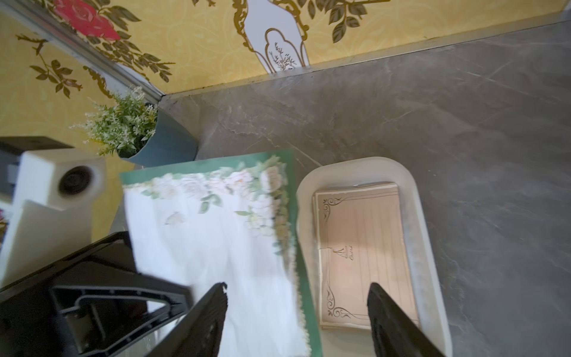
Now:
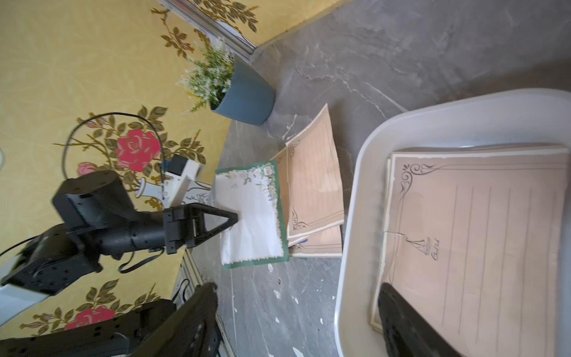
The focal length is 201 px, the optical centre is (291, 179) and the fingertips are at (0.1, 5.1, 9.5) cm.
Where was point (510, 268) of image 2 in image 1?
[387, 252]
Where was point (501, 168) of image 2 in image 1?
[373, 197]
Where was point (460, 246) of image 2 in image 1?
[363, 247]
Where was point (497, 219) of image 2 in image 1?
[377, 226]
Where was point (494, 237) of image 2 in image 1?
[377, 237]
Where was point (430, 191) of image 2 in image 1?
[341, 216]
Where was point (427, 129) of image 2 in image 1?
[335, 176]
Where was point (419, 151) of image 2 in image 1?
[331, 189]
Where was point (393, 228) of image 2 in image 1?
[324, 245]
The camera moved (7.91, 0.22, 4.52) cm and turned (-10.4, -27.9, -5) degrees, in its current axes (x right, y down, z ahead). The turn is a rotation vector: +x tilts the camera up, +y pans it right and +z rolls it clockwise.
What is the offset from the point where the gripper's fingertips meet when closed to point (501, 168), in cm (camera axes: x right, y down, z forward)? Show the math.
Same point in image 1: (373, 197)
Lens distortion: small
Corrected for the turn = (373, 197) rotated by (10.4, 27.9, 5) degrees = (529, 175)
Disparity in x = 529 - 501 = 28 px
Pixels from centre = 529 - 291 = 238 px
Depth = (focal length × move right - pixels from centre × move ahead) / disparity = (201 × 7.91 - 238 × 4.52) / 28 = (1589.91 - 1075.76) / 28 = 514.15 / 28 = 18.4 cm
Right of the camera = (x - centre x) × depth / focal length = (501 - 291) × 18.4 / 201 = 19.2 cm
Down from the camera = (y - centre y) × depth / focal length = (168 - 179) × 18.4 / 201 = -1.0 cm
From the fingertips = (right, down, depth) - fingertips = (19.2, -1.0, 18.4) - (0.1, 5.1, 9.5) = (19.1, -6.1, 8.9) cm
Between the fingers? no
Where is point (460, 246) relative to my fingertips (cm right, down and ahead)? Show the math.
Same point in image 1: (363, 247)
Lens distortion: small, but non-square pixels can throw off triangulation
Depth by eye ≈ 18.9 cm
Right of the camera ≈ 15.9 cm
Down from the camera ≈ 5.9 cm
From the fingertips = (right, down, depth) - fingertips = (15.9, 5.9, 18.9) - (0.1, 5.1, 9.5) = (15.8, 0.8, 9.4) cm
Between the fingers? no
